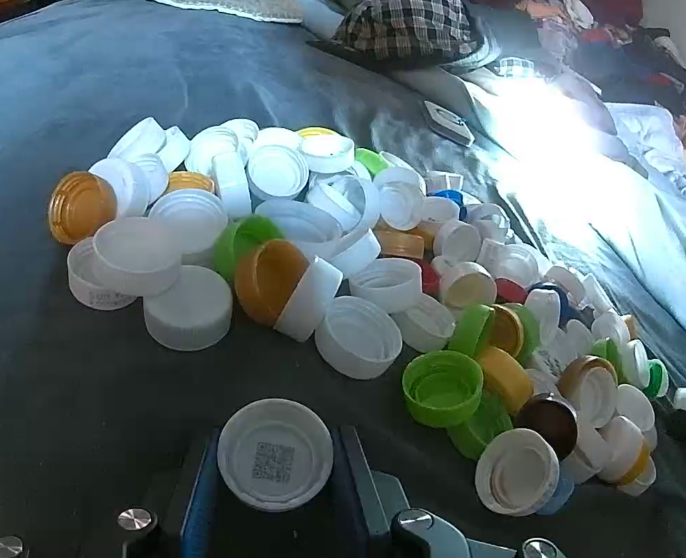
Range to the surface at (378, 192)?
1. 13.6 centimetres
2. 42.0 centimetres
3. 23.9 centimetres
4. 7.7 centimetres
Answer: 3.
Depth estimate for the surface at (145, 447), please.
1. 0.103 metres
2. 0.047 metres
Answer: 1.
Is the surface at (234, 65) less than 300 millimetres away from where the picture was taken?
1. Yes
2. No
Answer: 2.
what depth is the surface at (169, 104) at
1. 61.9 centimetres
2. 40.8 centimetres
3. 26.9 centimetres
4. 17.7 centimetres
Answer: 3.
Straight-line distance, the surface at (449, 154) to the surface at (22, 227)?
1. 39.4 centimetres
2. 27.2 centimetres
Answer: 1.
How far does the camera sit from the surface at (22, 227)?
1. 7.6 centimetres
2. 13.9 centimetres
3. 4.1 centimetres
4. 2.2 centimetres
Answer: 2.
